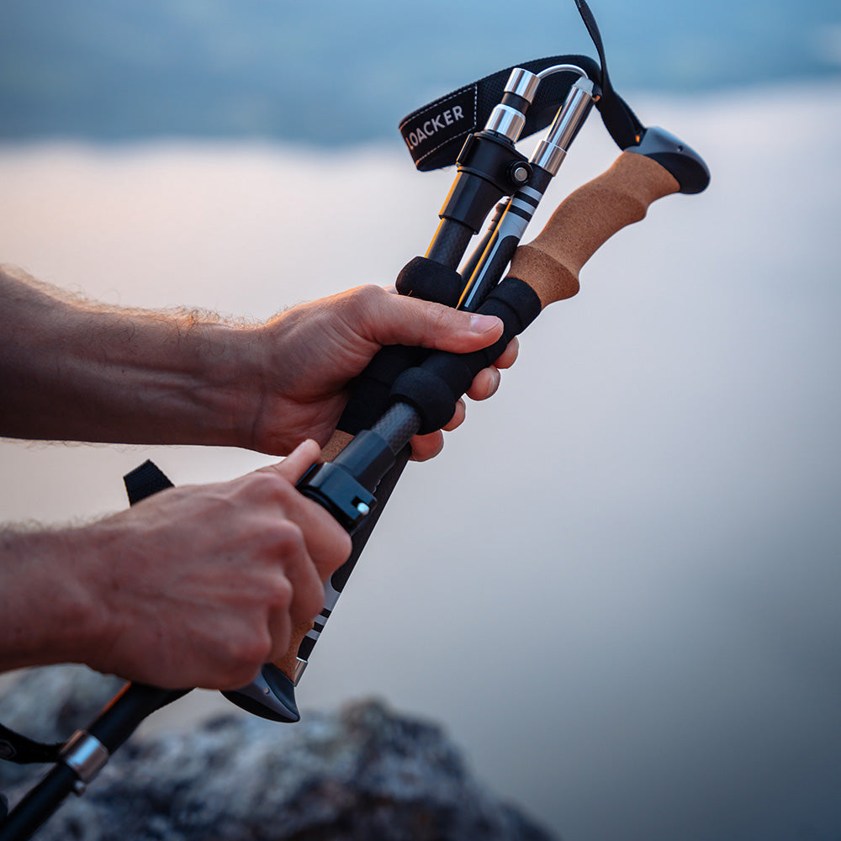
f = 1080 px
Q: Would you say pixel (51, 721) or the cork pole grip at (589, 224) is farther from the camera?
(A) the cork pole grip at (589, 224) (B) pixel (51, 721)
A: (B)
Q: Would you say the folding trekking pole at (436, 286) or pixel (92, 584) is farther from the camera?
(A) the folding trekking pole at (436, 286) (B) pixel (92, 584)
A: (A)
Q: Using depth, how far is the folding trekking pole at (436, 286) from the cork pole grip at (589, 224)?
(A) 101 mm (B) 48 mm (C) 23 mm
A: (A)
Q: Pixel (266, 367) is how far from the camera?
(A) 673 mm (B) 444 mm (C) 293 mm
A: (A)
